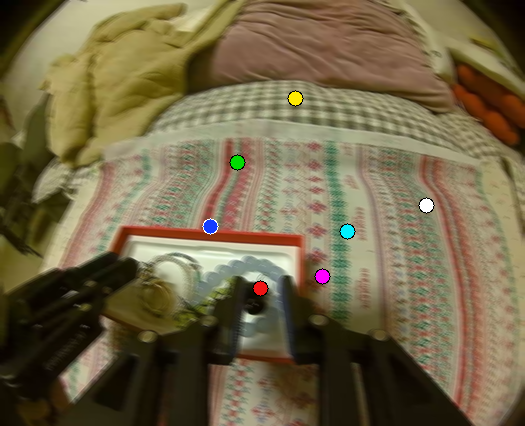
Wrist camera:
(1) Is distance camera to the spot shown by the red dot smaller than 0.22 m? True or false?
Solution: true
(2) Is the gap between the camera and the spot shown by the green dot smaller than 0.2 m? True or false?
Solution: false
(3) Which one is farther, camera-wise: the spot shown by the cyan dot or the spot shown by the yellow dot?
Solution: the spot shown by the yellow dot
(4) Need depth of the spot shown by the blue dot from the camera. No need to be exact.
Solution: 0.22 m
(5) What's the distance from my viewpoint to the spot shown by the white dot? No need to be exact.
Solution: 0.20 m
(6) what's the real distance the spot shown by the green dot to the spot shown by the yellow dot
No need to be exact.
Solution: 0.17 m
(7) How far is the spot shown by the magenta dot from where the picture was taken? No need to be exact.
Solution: 0.19 m
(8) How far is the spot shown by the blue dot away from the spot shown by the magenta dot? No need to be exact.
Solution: 0.13 m
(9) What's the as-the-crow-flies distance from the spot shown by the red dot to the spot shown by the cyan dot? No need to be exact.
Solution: 0.12 m
